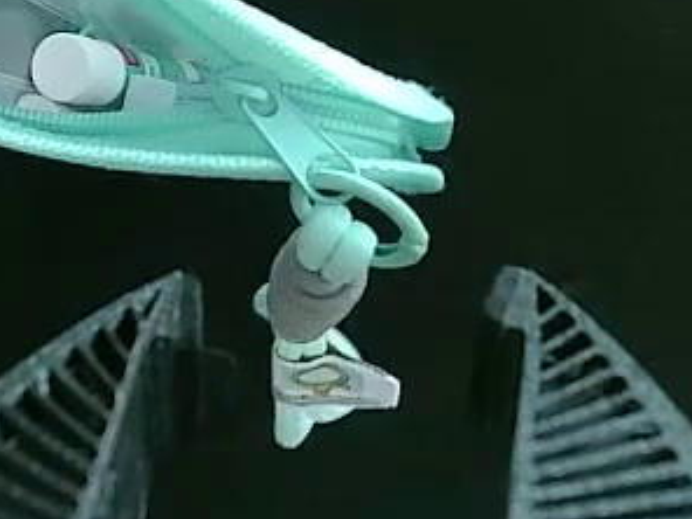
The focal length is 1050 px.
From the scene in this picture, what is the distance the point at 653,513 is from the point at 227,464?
0.831 ft

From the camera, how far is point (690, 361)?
372 millimetres

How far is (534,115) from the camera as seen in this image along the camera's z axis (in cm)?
39.9

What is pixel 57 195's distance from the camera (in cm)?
36.0

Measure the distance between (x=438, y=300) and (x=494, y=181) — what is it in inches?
2.03

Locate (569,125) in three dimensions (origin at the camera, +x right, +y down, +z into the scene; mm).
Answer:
(84, -51, 400)

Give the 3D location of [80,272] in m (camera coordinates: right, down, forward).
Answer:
(-0.089, 0.005, 0.352)

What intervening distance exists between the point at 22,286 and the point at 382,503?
0.136m

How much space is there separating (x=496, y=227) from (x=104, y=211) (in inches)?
5.45

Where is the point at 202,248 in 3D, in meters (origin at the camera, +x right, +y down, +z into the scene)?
(-0.049, -0.003, 0.361)

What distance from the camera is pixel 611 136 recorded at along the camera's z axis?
0.400 metres

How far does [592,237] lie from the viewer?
384mm

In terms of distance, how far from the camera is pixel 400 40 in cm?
40.3

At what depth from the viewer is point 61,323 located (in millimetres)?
345

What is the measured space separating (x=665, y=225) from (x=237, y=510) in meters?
0.182

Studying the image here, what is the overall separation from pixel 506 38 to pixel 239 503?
203 millimetres

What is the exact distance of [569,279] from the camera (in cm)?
37.6

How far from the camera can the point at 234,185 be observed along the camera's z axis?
0.371 metres
